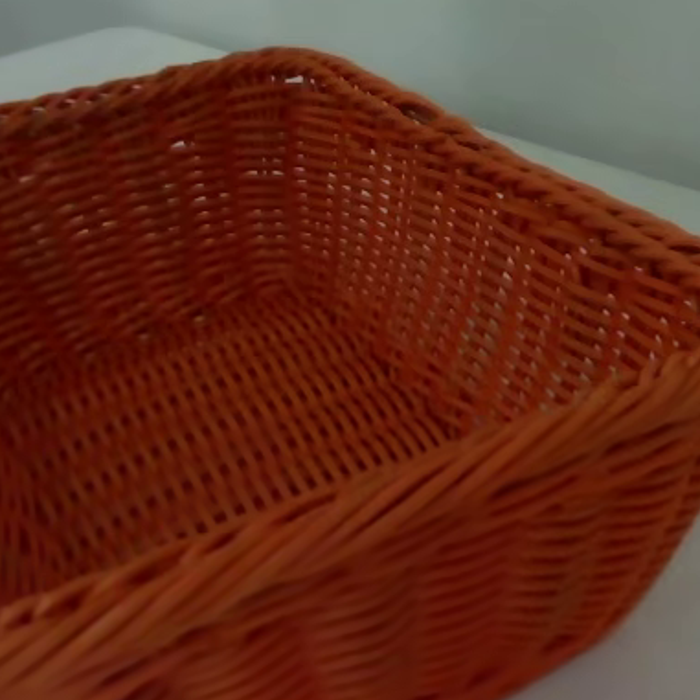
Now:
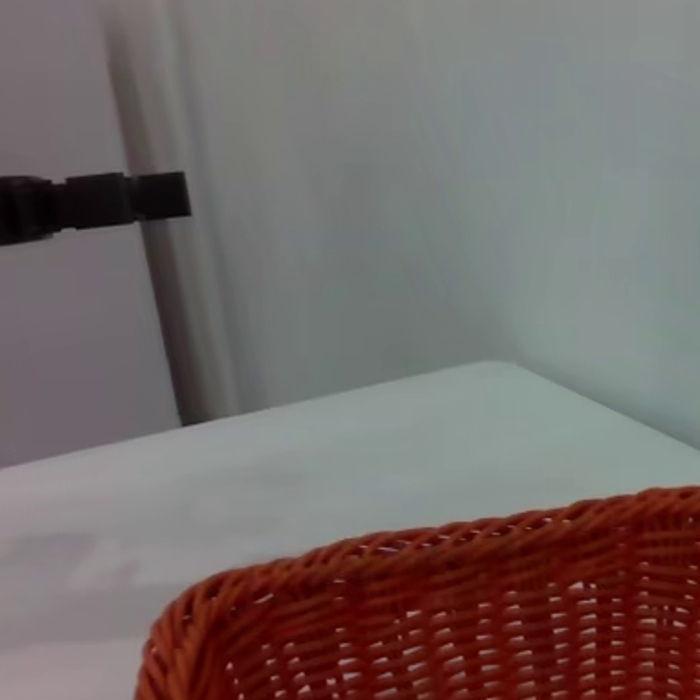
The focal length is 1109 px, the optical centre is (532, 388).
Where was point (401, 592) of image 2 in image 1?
[9, 157]
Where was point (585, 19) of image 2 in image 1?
out of view
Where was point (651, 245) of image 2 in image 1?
out of view
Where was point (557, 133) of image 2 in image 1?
out of view
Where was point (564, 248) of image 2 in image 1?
out of view
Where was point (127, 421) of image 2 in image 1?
out of view
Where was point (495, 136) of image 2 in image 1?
out of view
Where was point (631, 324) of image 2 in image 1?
out of view
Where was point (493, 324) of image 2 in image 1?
out of view
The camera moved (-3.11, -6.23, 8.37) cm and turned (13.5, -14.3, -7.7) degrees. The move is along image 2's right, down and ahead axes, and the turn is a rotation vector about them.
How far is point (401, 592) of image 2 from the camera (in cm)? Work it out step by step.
Match in image 1: (9, 157)
Lens distortion: too large to triangulate
Estimated depth ≈ 34.0 cm
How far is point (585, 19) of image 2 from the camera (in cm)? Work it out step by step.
Match in image 1: out of view, so can't triangulate
Estimated depth ≈ 64.7 cm
